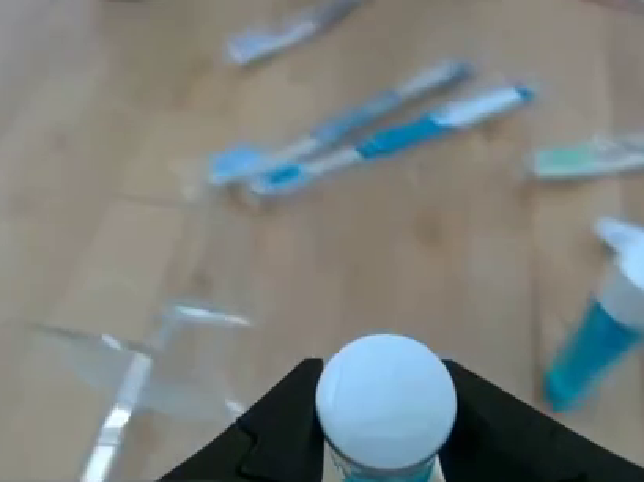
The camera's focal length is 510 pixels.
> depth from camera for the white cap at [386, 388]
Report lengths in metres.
About 0.081 m.
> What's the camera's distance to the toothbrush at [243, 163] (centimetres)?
The depth is 29.1 cm.
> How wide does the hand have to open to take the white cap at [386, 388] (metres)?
It's about 0.022 m across.
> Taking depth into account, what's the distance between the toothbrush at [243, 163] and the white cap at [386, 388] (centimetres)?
My estimate is 23.5 cm.
